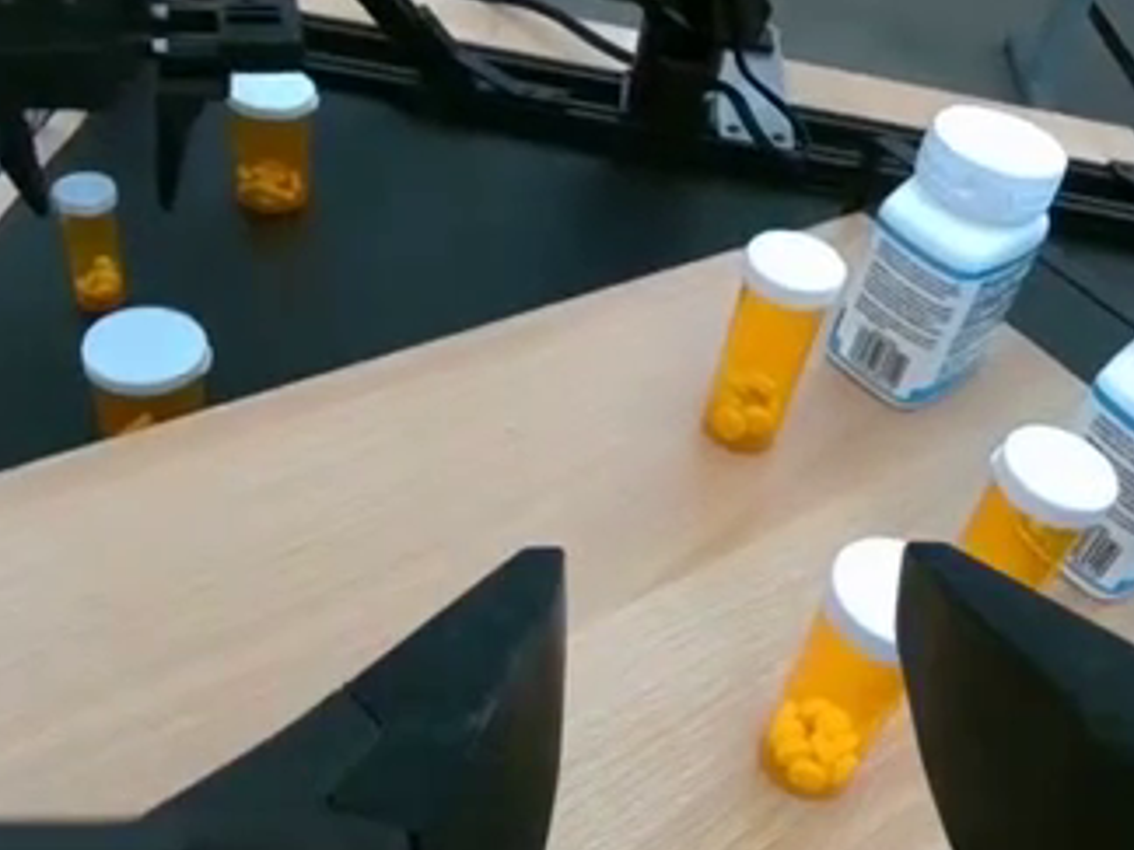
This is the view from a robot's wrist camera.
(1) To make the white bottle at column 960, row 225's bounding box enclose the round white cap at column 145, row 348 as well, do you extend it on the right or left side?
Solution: left
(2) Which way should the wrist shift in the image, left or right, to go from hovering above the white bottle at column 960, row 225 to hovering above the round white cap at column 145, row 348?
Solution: left
